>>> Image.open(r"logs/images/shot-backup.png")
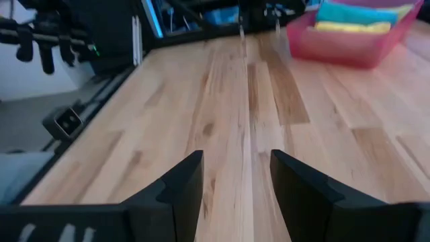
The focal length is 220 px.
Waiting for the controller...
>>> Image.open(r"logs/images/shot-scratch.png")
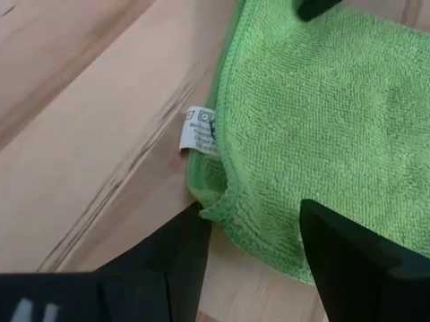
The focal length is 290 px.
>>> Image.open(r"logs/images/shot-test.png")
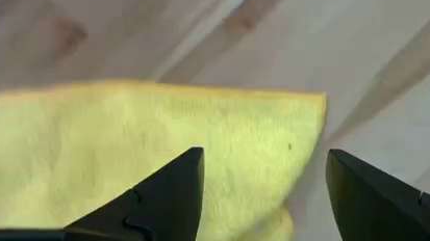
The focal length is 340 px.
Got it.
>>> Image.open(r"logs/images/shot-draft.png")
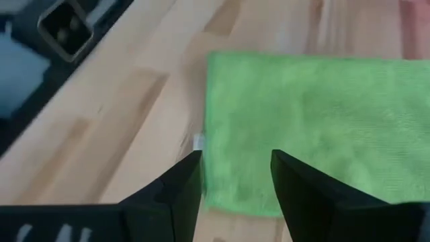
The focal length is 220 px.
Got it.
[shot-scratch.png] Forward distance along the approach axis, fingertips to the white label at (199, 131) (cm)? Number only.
1.9

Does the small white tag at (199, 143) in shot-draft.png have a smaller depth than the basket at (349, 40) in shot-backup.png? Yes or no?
yes

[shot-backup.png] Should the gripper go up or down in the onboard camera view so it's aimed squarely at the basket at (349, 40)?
up

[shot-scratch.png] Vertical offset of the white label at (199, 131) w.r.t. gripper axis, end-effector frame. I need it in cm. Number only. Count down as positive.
-2.6

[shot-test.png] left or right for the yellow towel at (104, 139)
left

